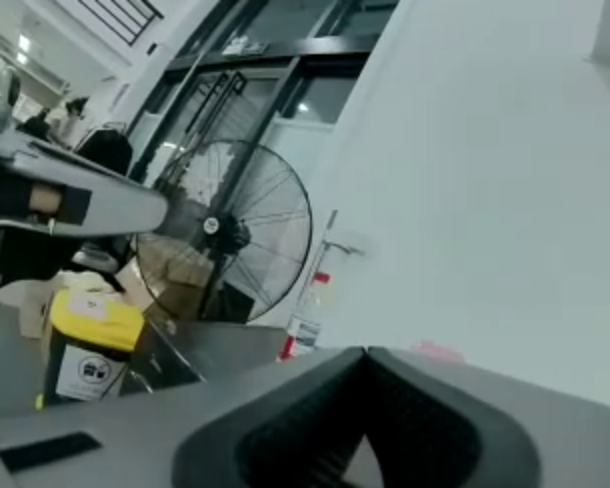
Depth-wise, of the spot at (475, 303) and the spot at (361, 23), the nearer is the spot at (475, 303).
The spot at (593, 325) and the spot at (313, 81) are 2.43 m apart.
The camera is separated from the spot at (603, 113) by 0.76 m.
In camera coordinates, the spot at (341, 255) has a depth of 1.27 m.
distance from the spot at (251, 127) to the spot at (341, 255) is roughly 1.59 m
